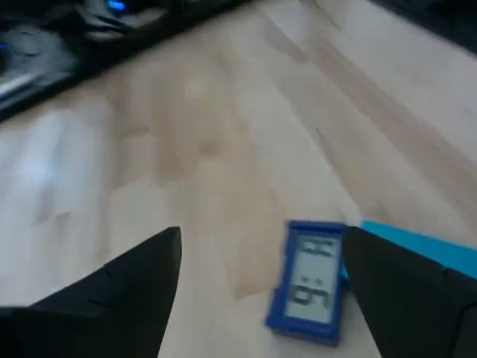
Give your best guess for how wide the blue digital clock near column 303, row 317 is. Somewhere near 0.030m.
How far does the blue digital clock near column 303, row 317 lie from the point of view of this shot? The depth is 0.158m.
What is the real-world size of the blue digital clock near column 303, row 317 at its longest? It comes to about 0.062m.
